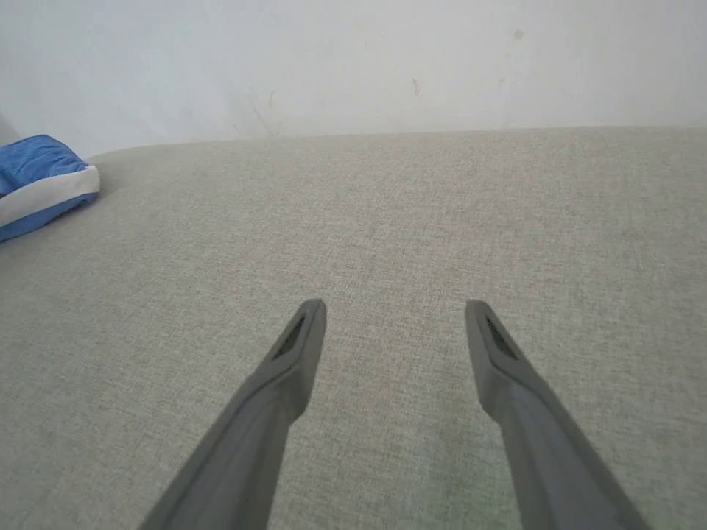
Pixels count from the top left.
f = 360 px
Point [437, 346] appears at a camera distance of 0.15 m.
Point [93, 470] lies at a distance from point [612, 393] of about 0.21 m.
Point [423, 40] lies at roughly 0.43 m from the camera.
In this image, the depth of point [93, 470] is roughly 0.16 m.
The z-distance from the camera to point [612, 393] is 0.12 m.
